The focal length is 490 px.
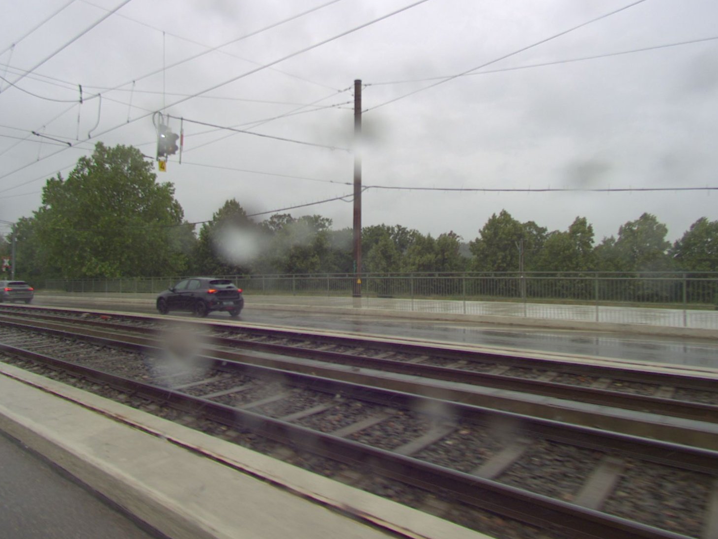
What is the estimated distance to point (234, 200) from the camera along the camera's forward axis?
64776 mm

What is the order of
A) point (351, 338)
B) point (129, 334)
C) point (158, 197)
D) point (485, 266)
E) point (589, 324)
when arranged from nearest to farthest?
point (351, 338) → point (129, 334) → point (589, 324) → point (158, 197) → point (485, 266)

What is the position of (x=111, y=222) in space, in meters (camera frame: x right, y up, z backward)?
(-22.86, 4.27, -43.70)

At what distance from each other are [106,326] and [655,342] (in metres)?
14.4

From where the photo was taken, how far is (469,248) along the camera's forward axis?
66862mm

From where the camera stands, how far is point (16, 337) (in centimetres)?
1151

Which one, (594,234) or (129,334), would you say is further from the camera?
(594,234)

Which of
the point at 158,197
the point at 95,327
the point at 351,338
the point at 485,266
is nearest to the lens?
the point at 351,338

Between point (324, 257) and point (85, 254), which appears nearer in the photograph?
point (85, 254)

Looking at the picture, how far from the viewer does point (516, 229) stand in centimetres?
6571

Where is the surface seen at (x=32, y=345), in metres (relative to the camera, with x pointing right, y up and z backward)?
(-6.87, -1.56, -9.87)

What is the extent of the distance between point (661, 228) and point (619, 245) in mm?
5244

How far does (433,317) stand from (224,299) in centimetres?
721

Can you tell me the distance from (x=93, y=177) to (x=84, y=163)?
316cm

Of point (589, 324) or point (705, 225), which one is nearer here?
point (589, 324)

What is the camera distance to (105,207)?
145 ft

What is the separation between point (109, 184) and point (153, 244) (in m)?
7.02

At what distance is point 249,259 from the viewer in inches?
2459

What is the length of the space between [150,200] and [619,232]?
202 ft

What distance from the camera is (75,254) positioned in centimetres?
4391

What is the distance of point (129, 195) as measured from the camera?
4598cm

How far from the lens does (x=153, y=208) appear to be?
154 ft

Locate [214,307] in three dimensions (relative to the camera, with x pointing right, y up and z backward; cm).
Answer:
(-506, -128, -1674)
